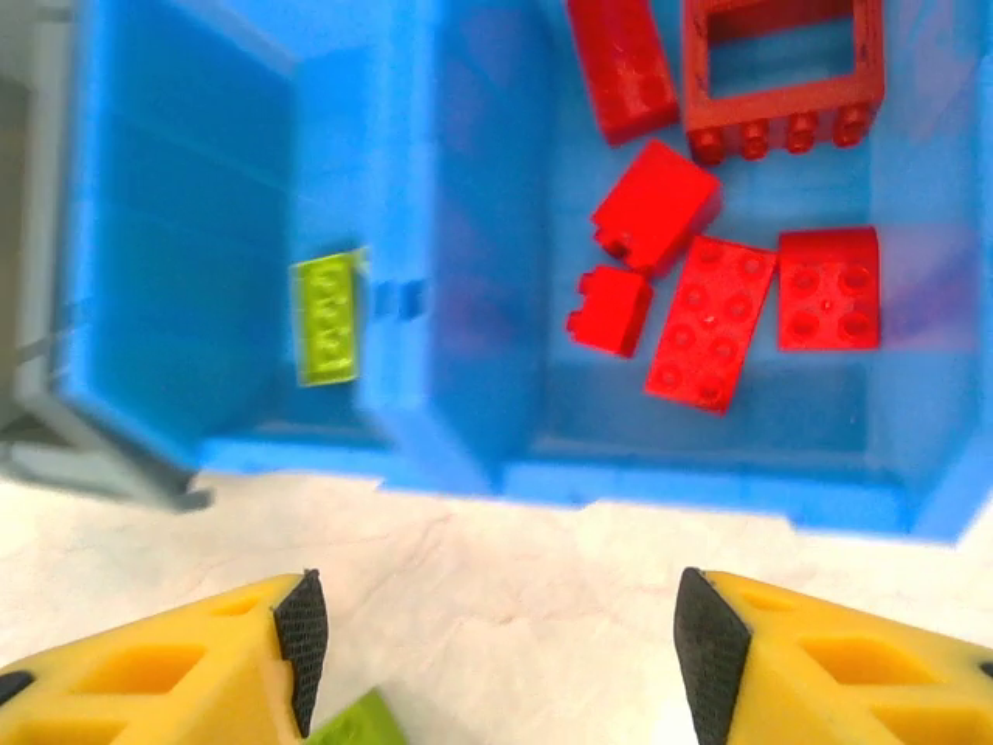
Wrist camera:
The gripper is, relative to the bright blue two-compartment plastic bin located at (256, 138) in this image, on the right.
to line up with the gripper, the lime green studded plastic brick located at (326, 280) should go in the frame to the right.
To line up with the gripper, the grey bin located at (112, 472) should be shifted sideways, as seen in the image, to the right.
